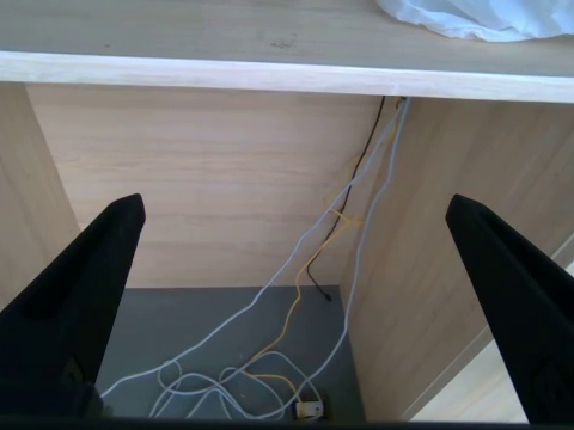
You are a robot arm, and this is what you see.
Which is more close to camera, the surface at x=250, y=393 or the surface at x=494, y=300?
The surface at x=494, y=300
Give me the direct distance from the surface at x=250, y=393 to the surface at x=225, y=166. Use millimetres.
605 millimeters
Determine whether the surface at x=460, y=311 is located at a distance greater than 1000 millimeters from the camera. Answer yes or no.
No
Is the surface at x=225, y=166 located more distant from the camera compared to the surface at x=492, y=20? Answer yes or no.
Yes
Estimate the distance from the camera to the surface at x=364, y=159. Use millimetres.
901 millimeters
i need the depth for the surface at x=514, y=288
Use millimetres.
97 millimeters
